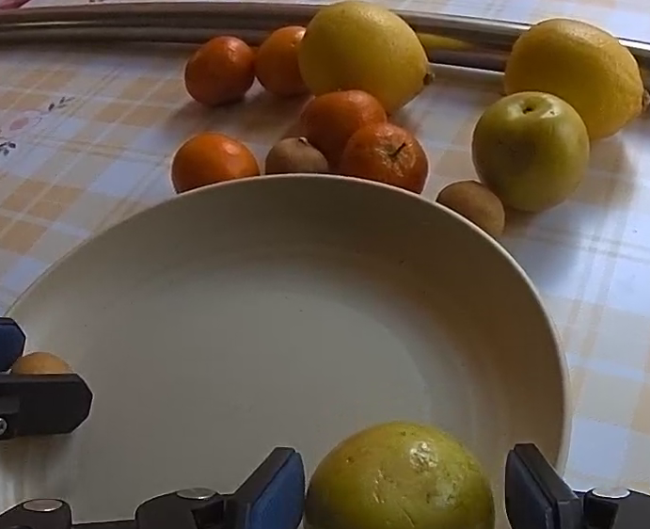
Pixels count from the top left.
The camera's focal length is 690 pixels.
For pixel x=41, y=53 and pixel x=23, y=345, whose distance to the camera is larger? Answer in a sentence.
I'd go with pixel x=41, y=53.
i need the depth for pixel x=622, y=338
Tell me briefly.
Roughly 22.3 cm.
What depth does the camera see pixel x=420, y=86 at? Answer in a sentence.
The depth is 32.5 cm.
